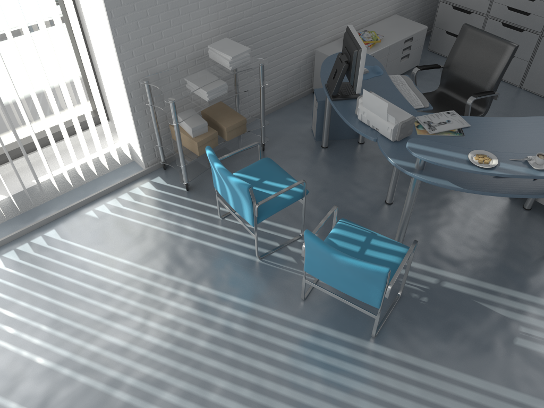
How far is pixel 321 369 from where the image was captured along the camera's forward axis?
2.70m

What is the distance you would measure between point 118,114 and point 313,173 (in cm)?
160

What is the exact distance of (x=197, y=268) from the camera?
323 centimetres

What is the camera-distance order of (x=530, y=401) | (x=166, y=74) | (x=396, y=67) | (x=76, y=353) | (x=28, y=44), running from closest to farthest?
(x=530, y=401), (x=76, y=353), (x=28, y=44), (x=166, y=74), (x=396, y=67)

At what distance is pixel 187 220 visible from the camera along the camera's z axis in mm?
3552

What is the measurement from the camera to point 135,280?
316 centimetres

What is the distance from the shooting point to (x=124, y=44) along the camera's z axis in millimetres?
3229

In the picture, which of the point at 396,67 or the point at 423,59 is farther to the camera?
the point at 423,59

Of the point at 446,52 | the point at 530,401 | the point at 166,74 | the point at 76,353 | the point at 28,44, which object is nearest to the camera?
the point at 530,401

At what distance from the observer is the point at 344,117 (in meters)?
3.19

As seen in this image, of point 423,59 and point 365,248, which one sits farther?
point 423,59

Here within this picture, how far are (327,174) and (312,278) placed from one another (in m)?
1.09

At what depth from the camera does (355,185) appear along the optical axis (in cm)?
383

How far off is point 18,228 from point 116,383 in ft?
5.14

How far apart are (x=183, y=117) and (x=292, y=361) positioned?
71.3 inches

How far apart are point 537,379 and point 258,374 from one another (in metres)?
1.57

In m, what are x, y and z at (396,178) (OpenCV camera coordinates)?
(0.92, -0.19, 3.48)

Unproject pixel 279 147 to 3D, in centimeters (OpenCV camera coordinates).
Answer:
(7, -50, 419)

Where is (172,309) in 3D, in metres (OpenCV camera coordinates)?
(-0.63, 0.67, 2.99)

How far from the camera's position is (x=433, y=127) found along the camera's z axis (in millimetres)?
3091

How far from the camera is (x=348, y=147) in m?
4.19

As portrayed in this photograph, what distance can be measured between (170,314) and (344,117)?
1723 millimetres
